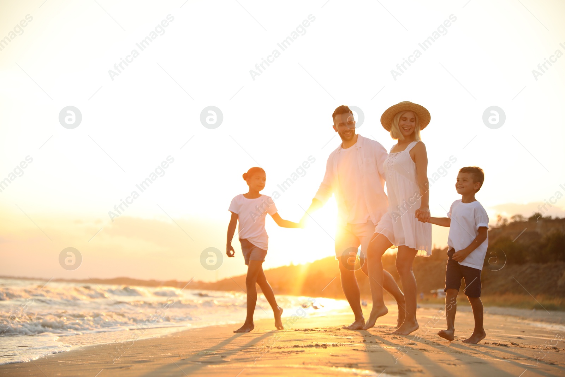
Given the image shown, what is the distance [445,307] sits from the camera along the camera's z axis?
412 cm

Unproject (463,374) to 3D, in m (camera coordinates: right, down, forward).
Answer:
(0.99, 1.02, 2.29)

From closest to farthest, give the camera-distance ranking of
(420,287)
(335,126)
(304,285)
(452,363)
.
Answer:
(452,363) < (335,126) < (420,287) < (304,285)

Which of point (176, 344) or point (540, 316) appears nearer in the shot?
point (176, 344)

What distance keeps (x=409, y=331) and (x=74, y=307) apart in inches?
405

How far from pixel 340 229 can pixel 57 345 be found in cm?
362

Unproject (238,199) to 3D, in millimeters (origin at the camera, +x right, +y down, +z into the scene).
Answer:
(-641, 160, 6086)

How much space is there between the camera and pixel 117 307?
12.8m

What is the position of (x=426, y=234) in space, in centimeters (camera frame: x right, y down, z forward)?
(147, 46, 426)

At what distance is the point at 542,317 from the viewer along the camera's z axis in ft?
33.8

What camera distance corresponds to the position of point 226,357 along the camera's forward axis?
2.99 meters

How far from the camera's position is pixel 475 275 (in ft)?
13.6

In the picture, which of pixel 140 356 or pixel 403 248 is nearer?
pixel 140 356

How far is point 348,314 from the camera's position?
9.64 meters

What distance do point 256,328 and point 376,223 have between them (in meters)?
2.83

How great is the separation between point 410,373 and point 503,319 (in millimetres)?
8721

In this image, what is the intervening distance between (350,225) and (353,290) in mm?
741

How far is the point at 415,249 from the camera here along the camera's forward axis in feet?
13.7

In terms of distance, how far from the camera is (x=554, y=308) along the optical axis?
1280 centimetres

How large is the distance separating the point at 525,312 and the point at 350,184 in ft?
34.9

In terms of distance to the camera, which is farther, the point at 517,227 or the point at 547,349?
the point at 517,227

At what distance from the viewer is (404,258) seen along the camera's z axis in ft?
13.7

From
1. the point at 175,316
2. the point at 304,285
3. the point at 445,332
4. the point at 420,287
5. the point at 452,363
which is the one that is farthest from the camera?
the point at 304,285
